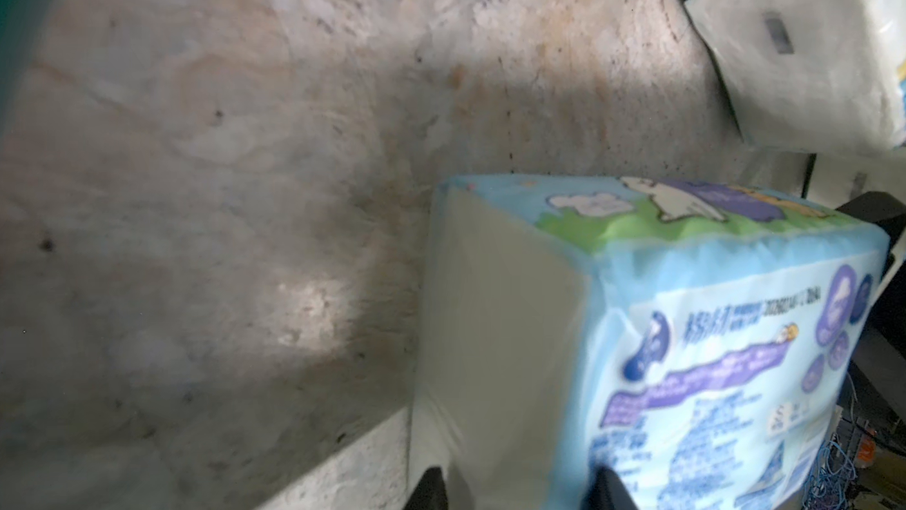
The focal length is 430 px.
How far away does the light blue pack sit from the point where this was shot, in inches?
3.0 in
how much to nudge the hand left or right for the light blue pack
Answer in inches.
0.9 in to the right
